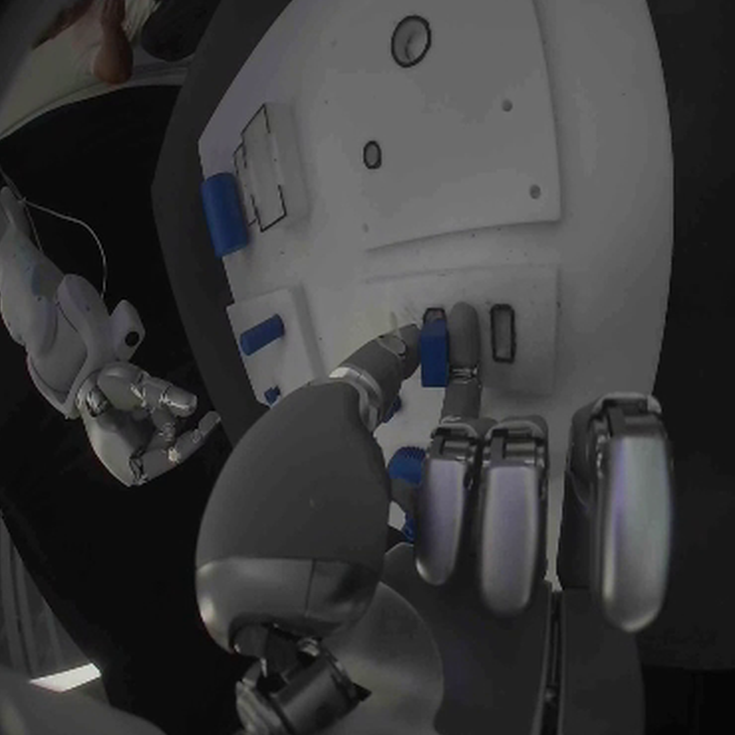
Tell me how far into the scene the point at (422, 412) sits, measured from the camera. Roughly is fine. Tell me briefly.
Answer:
18 centimeters, roughly.
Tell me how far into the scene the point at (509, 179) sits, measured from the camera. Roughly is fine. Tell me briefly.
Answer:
9 centimeters, roughly.
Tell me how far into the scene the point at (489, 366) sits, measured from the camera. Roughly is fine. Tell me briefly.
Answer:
13 centimeters, roughly.
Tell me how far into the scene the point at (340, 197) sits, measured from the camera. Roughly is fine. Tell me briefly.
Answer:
16 centimeters, roughly.
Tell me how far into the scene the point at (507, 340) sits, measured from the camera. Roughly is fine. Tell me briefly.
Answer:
12 centimeters, roughly.
